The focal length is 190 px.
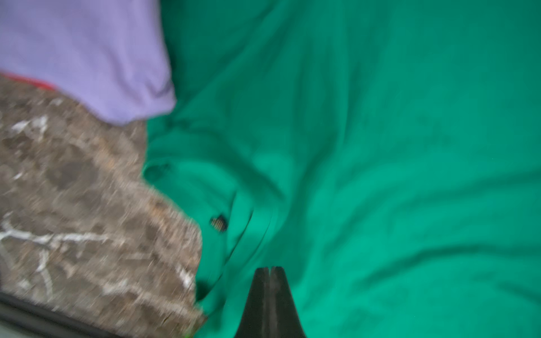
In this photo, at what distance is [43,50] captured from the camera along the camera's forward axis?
135 millimetres

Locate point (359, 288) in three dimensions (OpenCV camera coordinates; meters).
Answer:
(0.091, 0.112, 0.189)

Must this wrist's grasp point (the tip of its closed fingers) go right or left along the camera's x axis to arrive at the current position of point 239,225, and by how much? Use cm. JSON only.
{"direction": "left", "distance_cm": 2.8}

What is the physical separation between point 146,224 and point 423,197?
0.273 metres

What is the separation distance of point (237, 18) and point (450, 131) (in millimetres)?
193

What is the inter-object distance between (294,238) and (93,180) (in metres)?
0.224

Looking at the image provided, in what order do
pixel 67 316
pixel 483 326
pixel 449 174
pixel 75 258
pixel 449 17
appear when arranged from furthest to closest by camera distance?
pixel 67 316
pixel 75 258
pixel 483 326
pixel 449 174
pixel 449 17

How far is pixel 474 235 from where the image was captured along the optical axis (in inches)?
6.49

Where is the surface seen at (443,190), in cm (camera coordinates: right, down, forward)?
(14.8, 1.7, 16.0)

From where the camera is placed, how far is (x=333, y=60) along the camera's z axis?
0.503ft

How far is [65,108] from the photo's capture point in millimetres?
194

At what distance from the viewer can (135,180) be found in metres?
0.199

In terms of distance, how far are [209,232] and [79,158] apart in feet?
0.527

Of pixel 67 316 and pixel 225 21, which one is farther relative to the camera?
pixel 67 316

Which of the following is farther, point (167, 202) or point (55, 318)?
point (55, 318)

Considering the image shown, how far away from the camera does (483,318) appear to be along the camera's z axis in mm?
178

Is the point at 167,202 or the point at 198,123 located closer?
the point at 198,123

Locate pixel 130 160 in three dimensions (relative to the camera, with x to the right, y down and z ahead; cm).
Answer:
(-14.2, -0.8, 19.5)

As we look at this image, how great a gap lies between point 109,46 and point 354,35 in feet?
0.599

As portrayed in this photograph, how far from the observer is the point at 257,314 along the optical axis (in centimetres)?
6.5

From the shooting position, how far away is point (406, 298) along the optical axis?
0.185 m

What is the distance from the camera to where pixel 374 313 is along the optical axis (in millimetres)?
192

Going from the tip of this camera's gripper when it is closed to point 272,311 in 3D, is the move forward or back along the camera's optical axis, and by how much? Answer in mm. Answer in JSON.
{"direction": "back", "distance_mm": 29}

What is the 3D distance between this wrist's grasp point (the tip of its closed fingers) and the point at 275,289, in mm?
21

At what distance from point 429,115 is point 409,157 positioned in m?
0.033

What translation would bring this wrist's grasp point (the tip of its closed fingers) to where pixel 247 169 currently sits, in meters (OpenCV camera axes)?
(-0.019, -0.050, 0.080)

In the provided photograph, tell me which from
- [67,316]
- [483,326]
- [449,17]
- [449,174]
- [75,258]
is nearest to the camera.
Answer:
[449,17]
